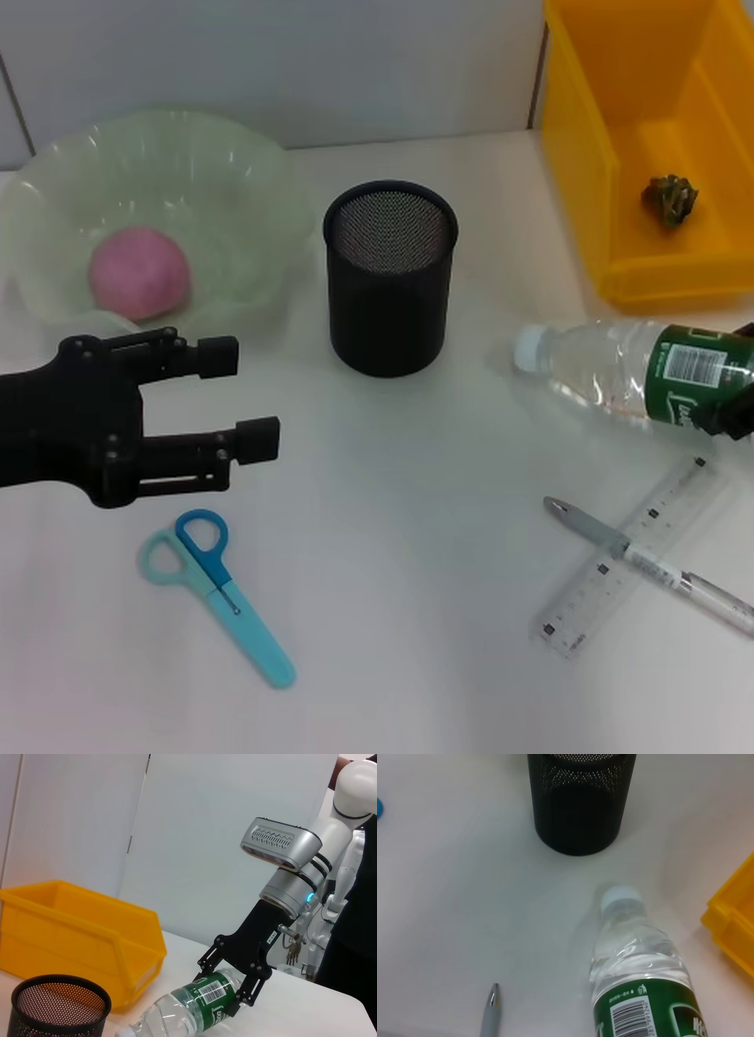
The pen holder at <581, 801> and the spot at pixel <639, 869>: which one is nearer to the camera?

the pen holder at <581, 801>

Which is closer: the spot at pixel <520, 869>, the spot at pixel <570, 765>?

the spot at pixel <570, 765>

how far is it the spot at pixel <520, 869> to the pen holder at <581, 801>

about 0.082 metres

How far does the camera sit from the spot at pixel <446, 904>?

about 0.286 metres

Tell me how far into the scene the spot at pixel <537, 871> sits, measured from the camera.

about 0.301 metres

